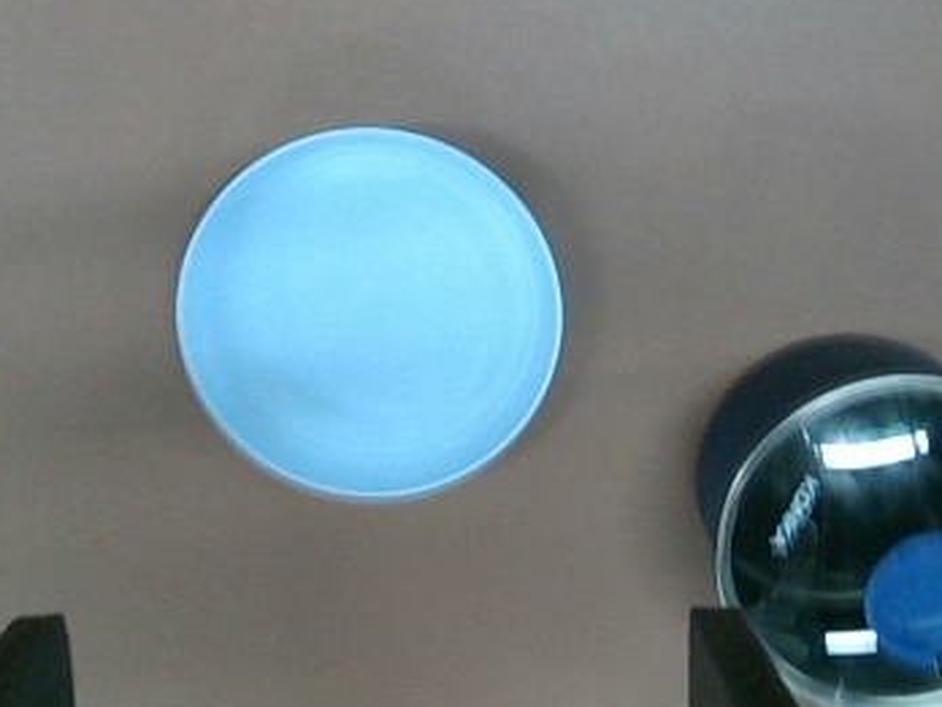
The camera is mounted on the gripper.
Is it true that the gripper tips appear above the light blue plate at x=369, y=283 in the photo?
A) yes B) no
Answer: B
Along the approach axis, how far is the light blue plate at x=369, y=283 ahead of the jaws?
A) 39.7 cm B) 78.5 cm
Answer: A
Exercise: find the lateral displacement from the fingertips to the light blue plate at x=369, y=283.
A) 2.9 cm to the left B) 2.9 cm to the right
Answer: A
